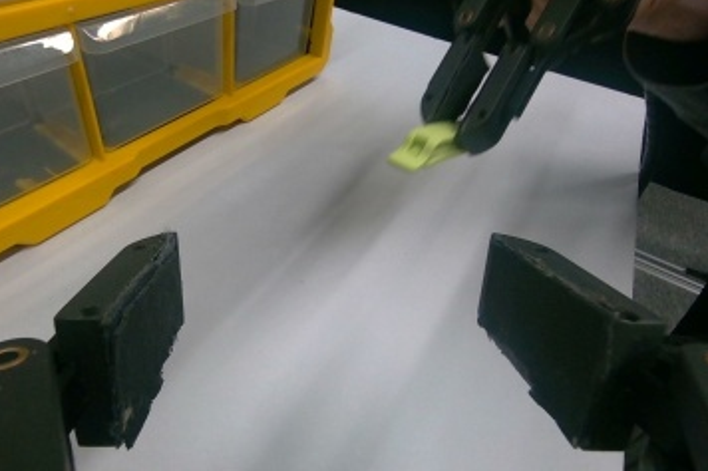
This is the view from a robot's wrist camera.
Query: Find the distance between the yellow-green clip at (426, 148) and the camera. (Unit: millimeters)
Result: 165
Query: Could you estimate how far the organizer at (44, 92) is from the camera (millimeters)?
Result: 226
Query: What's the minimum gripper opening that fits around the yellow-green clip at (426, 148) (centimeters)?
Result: 1.6
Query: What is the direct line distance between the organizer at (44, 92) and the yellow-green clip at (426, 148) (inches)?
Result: 7.7
